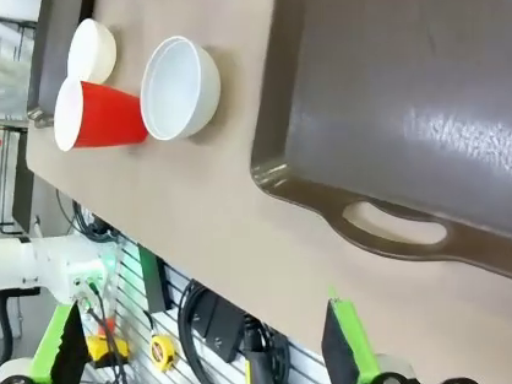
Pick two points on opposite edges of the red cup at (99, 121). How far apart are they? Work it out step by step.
Actual size ≈ 7.9 cm
Opposite edges: (96, 84), (102, 146)
Size in the image = √((102 - 96)² + (146 - 84)²) = 62 px
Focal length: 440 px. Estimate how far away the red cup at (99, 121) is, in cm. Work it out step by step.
Distance = focal length × actual size / size in the image = 440 × 7.9 / 62 = 56.1 cm
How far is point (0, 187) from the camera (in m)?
3.865
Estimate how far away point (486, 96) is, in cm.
24.6
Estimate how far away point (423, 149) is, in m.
0.286
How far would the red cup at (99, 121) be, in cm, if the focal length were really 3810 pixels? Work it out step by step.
Distance = focal length × actual size / size in the image = 3810 × 7.9 / 62 = 485.5 cm
